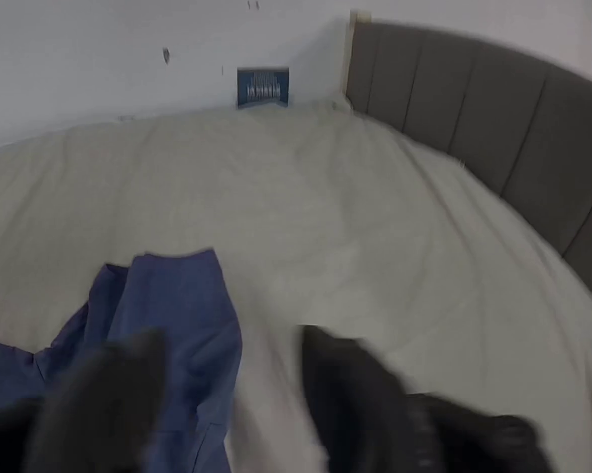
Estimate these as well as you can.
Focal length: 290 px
Operator: Find the difference in distance from the camera, the surface at x=397, y=290 versus the surface at x=283, y=321.
Robot: about 1.6 in
Operator: Find the difference in distance from the camera, the surface at x=471, y=283 versus the surface at x=161, y=285.
Robot: about 2.1 in
Operator: Find the difference in distance from the camera, the surface at x=348, y=68 versus the surface at x=357, y=318.
Robot: about 21.1 in
Operator: Tell me the distance between the camera and the surface at x=99, y=174.
Robot: about 16.7 in
Operator: Say how far the surface at x=99, y=174 is from the surface at x=283, y=321.
Robot: about 16.6 in
Operator: Now find how far the surface at x=471, y=283 is from the surface at x=161, y=285.
Robot: about 14.4 in
